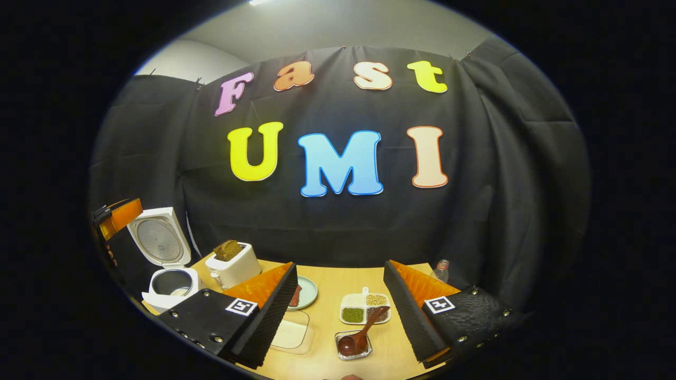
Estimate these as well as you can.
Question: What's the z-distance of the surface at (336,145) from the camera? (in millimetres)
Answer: 718 mm

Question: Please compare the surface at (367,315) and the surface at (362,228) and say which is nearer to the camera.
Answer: the surface at (367,315)

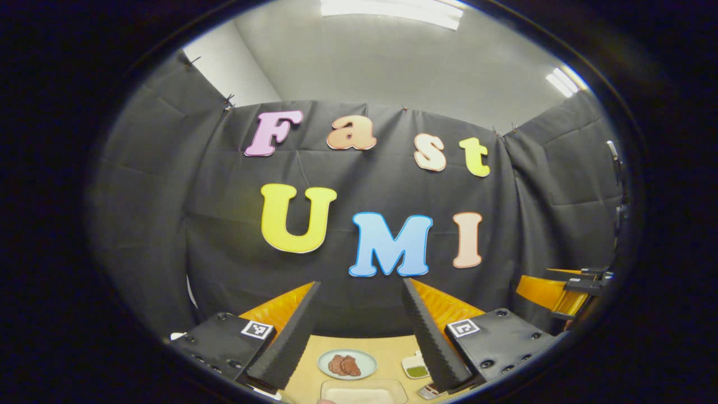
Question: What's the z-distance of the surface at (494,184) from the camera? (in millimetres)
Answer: 754 mm

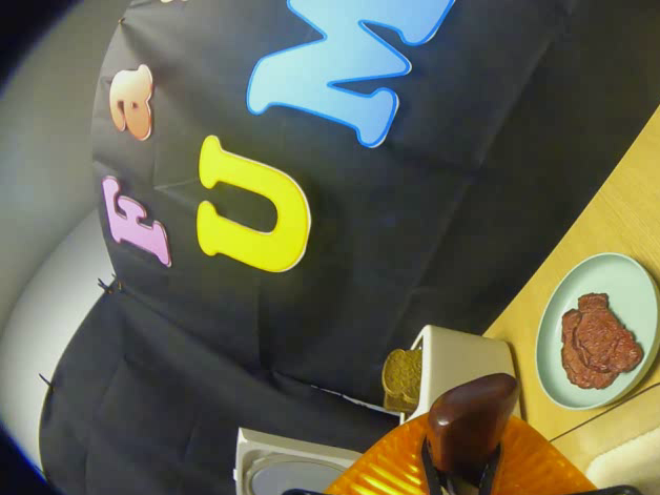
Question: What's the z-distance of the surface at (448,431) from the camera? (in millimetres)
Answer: 79 mm

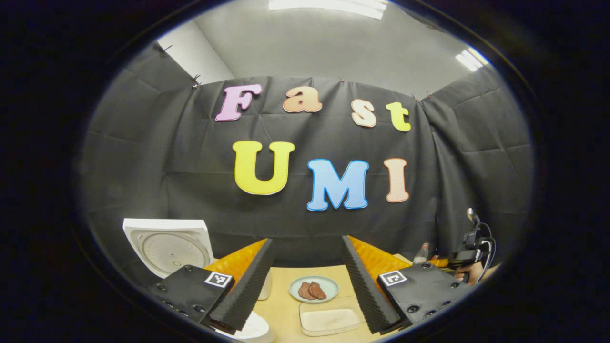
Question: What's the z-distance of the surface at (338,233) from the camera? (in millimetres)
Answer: 828 mm

